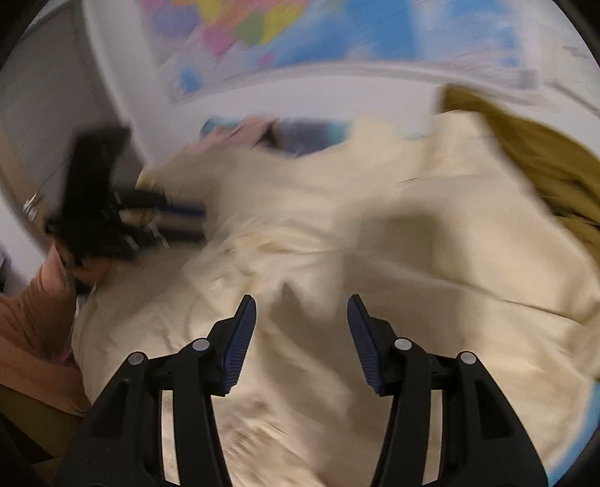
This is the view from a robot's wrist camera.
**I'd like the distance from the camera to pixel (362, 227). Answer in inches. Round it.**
8 in

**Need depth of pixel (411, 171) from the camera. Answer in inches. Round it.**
8 in

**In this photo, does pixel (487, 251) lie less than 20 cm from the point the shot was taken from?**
Yes

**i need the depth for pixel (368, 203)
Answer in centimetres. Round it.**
21 cm

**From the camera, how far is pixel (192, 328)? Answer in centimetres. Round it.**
16 cm

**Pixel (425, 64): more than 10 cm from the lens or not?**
Yes

